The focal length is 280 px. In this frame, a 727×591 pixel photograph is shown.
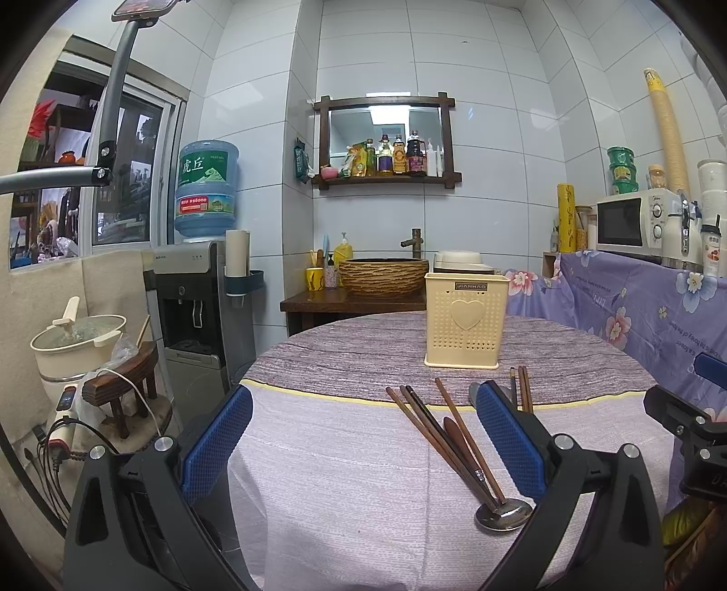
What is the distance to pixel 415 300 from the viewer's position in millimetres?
1023

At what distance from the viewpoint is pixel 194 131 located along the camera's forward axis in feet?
3.24

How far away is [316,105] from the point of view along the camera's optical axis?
49.71 inches

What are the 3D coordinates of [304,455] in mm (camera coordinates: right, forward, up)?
(-62, 254, -155)

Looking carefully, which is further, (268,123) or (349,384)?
(268,123)

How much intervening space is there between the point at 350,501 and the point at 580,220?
59.48 inches

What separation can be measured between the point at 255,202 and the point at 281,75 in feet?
2.12

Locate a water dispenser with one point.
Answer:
(201,300)

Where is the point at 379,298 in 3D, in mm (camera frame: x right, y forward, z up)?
(58, 1072, 28)

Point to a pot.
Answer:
[77,339]

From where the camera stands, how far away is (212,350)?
36.29 inches

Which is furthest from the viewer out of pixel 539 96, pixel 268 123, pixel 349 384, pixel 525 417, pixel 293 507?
pixel 539 96

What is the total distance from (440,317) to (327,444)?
269mm

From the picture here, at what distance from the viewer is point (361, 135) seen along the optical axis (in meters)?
1.33

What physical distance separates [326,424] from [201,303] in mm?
802

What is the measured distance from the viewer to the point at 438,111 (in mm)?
1226

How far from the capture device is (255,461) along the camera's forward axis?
9.35 inches

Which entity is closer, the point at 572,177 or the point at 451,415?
the point at 451,415

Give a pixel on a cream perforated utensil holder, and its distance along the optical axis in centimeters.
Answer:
(466,320), 43.0 centimeters

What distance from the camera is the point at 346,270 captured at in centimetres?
108.8

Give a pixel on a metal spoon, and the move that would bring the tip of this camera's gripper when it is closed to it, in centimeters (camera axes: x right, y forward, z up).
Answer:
(503,514), offset (10.9, 2.1, -12.9)
